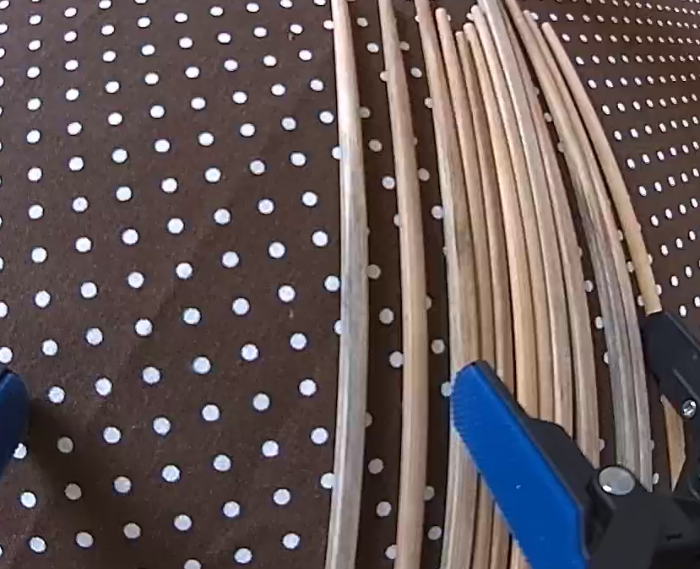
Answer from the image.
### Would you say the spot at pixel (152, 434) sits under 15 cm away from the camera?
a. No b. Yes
b. Yes

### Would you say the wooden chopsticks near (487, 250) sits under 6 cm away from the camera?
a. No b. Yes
a. No

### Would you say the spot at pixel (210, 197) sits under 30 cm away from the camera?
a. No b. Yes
b. Yes

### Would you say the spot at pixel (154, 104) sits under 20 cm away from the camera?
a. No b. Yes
b. Yes

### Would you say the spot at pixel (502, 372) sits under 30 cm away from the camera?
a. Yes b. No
a. Yes

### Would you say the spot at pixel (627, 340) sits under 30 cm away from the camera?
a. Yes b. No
a. Yes

